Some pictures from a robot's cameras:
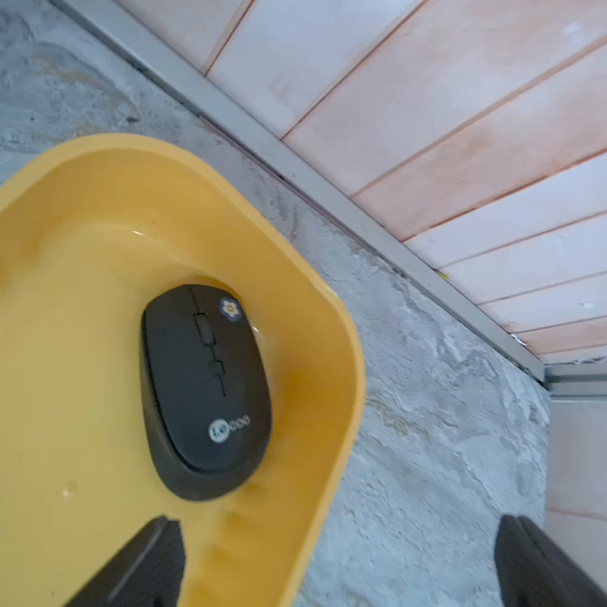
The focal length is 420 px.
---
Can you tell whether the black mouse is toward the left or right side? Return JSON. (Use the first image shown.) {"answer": "left"}
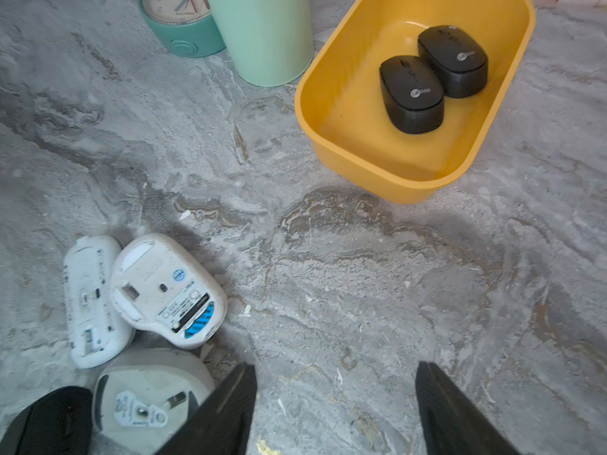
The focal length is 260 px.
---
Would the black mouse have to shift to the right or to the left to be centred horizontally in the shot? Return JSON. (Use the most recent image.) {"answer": "left"}
